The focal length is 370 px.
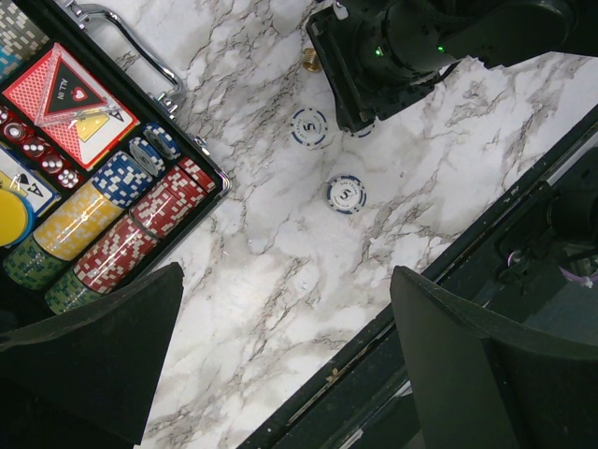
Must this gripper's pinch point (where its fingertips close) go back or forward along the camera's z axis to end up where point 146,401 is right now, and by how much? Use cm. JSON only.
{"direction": "back", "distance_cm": 3.5}

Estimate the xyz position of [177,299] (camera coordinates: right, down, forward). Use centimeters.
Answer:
(-4.9, 2.8, 14.5)

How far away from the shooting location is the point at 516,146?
45.3 cm

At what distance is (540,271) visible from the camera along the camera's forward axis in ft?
1.546

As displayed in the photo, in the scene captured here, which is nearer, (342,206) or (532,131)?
(342,206)

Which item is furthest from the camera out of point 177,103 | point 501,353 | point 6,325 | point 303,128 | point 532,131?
point 532,131

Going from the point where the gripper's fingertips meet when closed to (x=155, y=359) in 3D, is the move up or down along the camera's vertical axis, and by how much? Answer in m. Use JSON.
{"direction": "down", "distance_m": 0.025}

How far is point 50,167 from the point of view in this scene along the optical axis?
0.325 m

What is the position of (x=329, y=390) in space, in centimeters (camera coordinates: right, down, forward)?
(3.3, 19.2, 43.3)

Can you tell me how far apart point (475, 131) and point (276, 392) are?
38.7 centimetres

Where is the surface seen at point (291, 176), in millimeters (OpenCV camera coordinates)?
(-10, -57, 398)

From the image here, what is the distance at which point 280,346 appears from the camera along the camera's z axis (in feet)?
1.353

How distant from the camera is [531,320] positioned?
0.479 m

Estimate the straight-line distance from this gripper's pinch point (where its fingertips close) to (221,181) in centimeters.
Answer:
22.1

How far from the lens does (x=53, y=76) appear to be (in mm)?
312

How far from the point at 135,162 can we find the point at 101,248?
0.269 ft

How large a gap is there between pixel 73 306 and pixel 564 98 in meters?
0.604

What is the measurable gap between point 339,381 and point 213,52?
1.279ft

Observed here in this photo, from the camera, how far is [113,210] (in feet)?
1.066

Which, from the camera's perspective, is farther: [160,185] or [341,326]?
[341,326]

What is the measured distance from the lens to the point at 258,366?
1.342ft

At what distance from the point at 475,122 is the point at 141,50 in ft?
1.238

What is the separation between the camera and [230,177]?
38.4 centimetres

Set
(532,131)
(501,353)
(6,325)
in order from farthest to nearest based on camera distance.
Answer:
(532,131), (6,325), (501,353)

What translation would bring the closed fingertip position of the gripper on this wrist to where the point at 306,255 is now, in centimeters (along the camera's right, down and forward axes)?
(1.2, 1.1, 26.0)

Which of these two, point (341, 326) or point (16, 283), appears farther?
point (341, 326)

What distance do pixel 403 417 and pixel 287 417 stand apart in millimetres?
146
